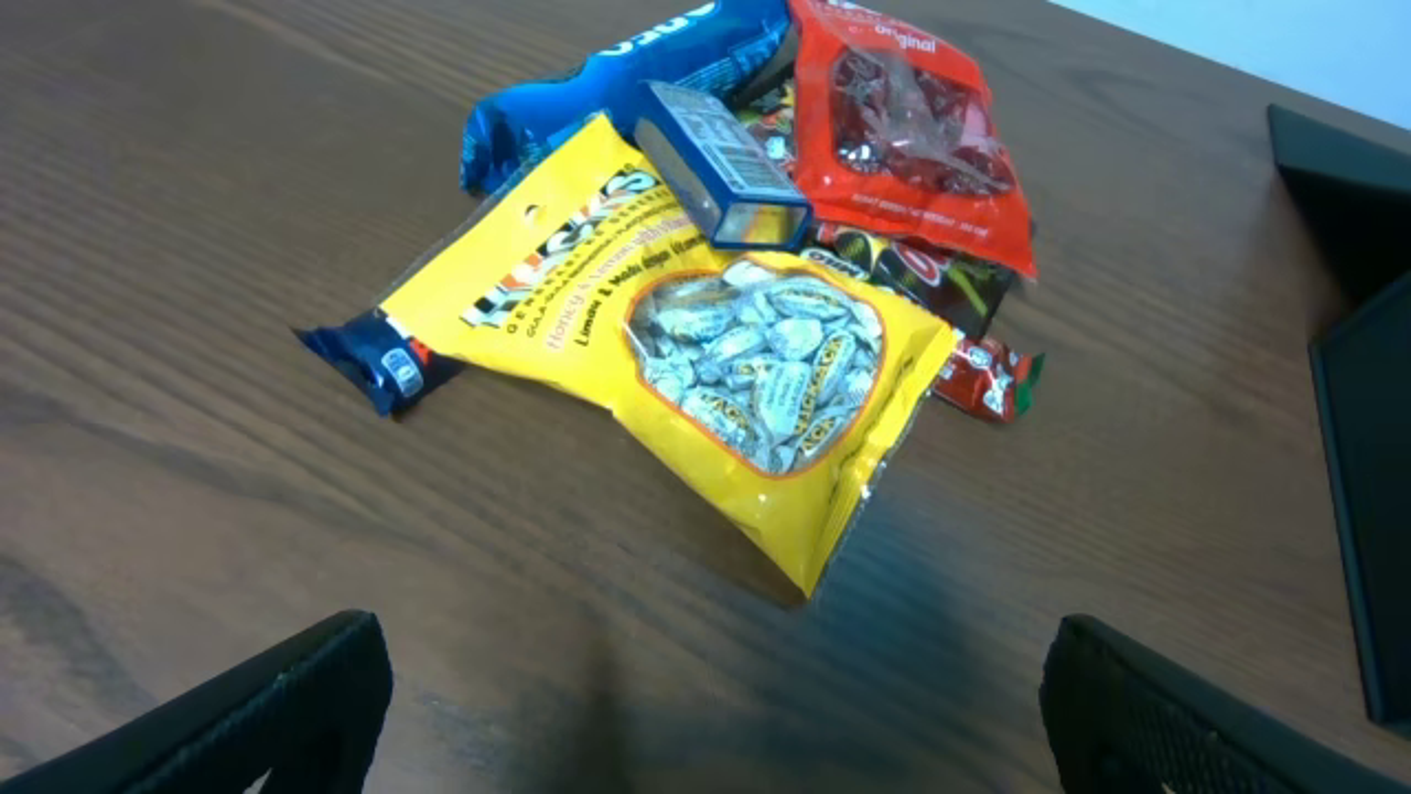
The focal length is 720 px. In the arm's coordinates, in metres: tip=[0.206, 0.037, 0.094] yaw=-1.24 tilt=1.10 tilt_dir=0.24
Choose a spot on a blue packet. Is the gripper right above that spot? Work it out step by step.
Blue packet: at (708, 47)
Where the gripper would land: (628, 779)
Error right in the image ≈ 0.008 m
Error up in the image ≈ 0.274 m
Image right, in the arm's axes = (cos(yaw), sin(yaw)) = (cos(-1.24), sin(-1.24)) = (0.325, -0.946)
Image up, in the arm's axes = (-sin(yaw), cos(yaw)) = (0.946, 0.325)
Move = error right · image right + error up · image up = 0.008 · (0.325, -0.946) + 0.274 · (0.946, 0.325) = (0.262, 0.081) m
Goal = tip + move = (0.206, 0.037) + (0.262, 0.081) = (0.468, 0.118) m
Length of the move = √(0.262² + 0.081²) = 0.274 m
Lined up (within 0.02 m)? 0.274 ≥ 0.02, so no
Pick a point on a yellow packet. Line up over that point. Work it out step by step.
Yellow packet: at (757, 362)
Where the gripper would land: (628, 779)
Error right in the image ≈ 0.028 m
Error up in the image ≈ 0.113 m
Image right, in the arm's axes = (cos(yaw), sin(yaw)) = (cos(-1.24), sin(-1.24)) = (0.325, -0.946)
Image up, in the arm's axes = (-sin(yaw), cos(yaw)) = (0.946, 0.325)
Move = error right · image right + error up · image up = 0.028 · (0.325, -0.946) + 0.113 · (0.946, 0.325) = (0.116, 0.010) m
Goal = tip + move = (0.206, 0.037) + (0.116, 0.010) = (0.322, 0.047) m
Length of the move = √(0.116² + 0.010²) = 0.116 m
Already lined up (within 0.02 m)? 0.116 ≥ 0.02, so no
